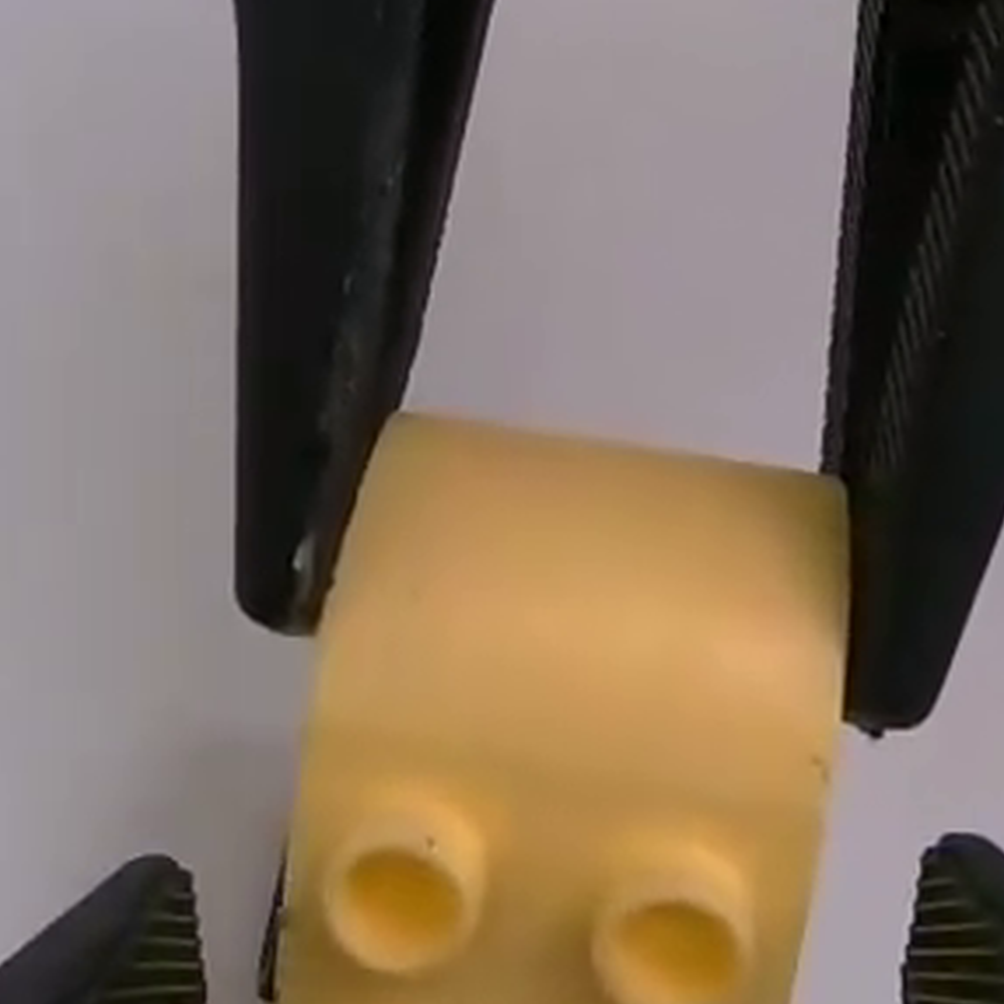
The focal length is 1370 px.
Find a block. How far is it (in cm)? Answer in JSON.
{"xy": [561, 802], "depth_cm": 7.8}
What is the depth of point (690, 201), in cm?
30.8
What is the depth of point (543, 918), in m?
0.08
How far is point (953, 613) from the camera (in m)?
0.08
